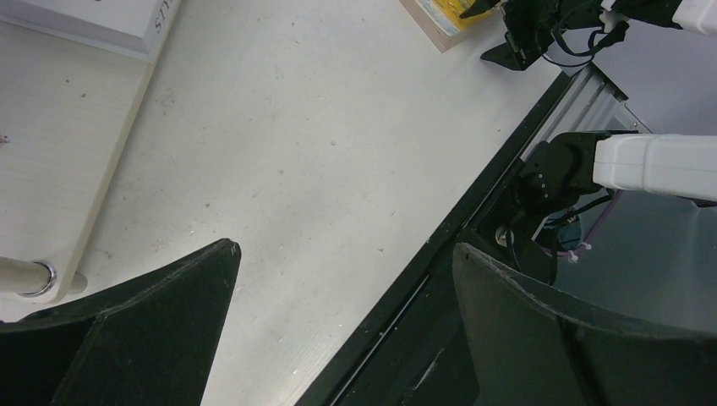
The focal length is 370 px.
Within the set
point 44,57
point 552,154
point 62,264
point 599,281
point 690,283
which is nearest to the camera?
point 62,264

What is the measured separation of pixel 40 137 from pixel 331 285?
1.053ft

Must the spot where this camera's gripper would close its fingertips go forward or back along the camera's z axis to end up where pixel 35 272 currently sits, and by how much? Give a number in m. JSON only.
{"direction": "forward", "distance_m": 0.136}

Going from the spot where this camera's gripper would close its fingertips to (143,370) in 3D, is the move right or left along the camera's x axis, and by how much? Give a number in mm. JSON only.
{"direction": "left", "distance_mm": 45}

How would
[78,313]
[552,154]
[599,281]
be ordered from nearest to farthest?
[78,313] → [552,154] → [599,281]

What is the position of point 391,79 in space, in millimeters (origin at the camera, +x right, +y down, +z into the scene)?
(51, -186, 528)

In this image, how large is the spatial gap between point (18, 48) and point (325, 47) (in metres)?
0.33

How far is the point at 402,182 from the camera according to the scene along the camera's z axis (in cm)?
49.1

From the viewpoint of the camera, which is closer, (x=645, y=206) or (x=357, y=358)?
(x=357, y=358)

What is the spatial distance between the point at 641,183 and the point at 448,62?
32.1 cm

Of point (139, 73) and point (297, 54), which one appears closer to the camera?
point (139, 73)

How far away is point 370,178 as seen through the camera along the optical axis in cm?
48.0

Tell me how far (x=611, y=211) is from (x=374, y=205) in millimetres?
394

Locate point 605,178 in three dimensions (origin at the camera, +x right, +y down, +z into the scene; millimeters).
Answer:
(264, -31, 384)

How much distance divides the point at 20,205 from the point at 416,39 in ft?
1.72

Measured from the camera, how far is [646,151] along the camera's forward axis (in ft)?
1.15

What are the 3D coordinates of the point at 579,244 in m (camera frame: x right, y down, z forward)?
(0.329, 0.055, 0.535)

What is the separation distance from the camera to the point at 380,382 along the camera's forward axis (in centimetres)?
41.8

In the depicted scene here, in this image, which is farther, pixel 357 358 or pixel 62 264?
pixel 357 358

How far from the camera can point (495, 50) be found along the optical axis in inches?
21.69

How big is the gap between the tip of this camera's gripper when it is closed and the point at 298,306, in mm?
290

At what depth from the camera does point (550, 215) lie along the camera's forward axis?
533 millimetres

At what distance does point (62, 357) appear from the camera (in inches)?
2.42

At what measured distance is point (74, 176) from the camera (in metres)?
0.33

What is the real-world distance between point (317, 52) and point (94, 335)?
0.50 meters

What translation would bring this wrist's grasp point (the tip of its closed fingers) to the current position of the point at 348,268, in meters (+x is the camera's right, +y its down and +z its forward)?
(-0.004, 0.057, 0.294)

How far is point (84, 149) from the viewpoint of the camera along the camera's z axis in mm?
341
